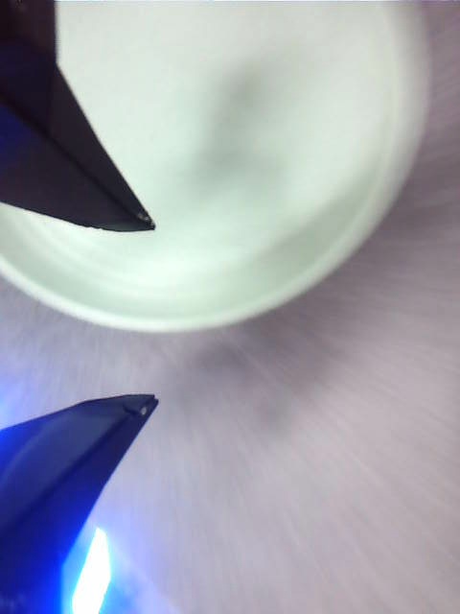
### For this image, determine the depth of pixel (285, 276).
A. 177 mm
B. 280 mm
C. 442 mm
A. 177 mm

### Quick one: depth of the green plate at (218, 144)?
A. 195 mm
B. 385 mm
A. 195 mm

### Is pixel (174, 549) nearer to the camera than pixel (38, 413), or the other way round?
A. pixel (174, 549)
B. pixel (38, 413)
B. pixel (38, 413)

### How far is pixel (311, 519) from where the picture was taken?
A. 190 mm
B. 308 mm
A. 190 mm

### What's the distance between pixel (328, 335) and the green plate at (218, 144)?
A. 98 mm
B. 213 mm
A. 98 mm

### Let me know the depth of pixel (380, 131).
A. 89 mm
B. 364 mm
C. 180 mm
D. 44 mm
C. 180 mm

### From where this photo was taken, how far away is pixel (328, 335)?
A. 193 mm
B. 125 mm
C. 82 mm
A. 193 mm

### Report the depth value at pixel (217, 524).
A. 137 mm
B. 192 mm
B. 192 mm

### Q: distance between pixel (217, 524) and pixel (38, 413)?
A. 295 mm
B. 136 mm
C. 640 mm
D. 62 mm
B. 136 mm

